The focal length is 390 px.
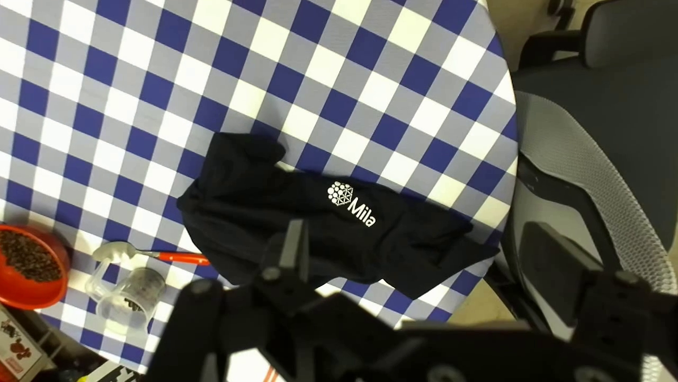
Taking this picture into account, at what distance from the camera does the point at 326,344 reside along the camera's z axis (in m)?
0.088

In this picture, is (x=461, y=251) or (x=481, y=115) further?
(x=461, y=251)

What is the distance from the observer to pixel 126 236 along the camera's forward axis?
65.6 centimetres

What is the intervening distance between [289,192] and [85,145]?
0.319 meters

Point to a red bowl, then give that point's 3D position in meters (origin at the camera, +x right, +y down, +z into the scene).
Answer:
(35, 265), at (-0.519, 0.126, 0.667)

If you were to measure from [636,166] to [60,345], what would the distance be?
230.2 centimetres

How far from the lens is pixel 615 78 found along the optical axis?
695mm

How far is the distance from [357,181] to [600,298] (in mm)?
502

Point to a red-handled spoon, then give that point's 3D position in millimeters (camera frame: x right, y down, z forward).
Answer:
[182,257], at (-266, 113, 663)

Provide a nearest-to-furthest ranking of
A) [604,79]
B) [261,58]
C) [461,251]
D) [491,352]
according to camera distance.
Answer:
1. [491,352]
2. [261,58]
3. [461,251]
4. [604,79]

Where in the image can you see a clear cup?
(133, 300)

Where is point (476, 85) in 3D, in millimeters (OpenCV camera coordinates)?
(187, -144, 528)

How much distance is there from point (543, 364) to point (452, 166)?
51.6cm

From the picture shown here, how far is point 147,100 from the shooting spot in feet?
1.836

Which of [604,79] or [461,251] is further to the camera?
[604,79]

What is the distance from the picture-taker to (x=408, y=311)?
2.292 feet

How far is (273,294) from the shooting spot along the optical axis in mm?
107

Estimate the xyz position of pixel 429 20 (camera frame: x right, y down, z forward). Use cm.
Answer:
(11.7, -21.9, 49.9)

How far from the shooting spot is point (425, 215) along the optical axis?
0.602 meters

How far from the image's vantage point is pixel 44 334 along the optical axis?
70.68 inches
